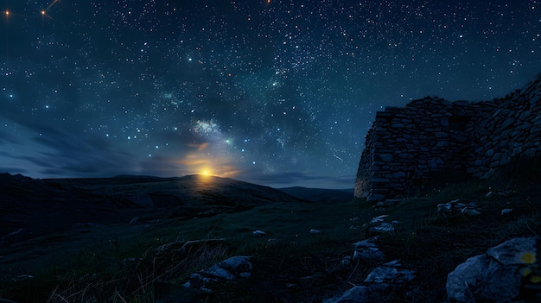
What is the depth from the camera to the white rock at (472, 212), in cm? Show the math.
Opposite edges: (461, 210), (480, 213)
Physical size across the line of sight ≈ 36.3 cm
Size in the image = √((480 − 461)² + (213 − 210)²) = 19 px
Focal length ≈ 270 px
Depth = focal length × physical size / size in the image = 270 × 36.3 / 19 = 515.8 cm
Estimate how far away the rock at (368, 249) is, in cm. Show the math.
Opposite edges: (352, 255), (384, 255)
Physical size across the line of sight ≈ 36.7 cm
Size in the image = 384 − 352 = 32 px
Depth = focal length × physical size / size in the image = 270 × 36.7 / 32 = 309.7 cm
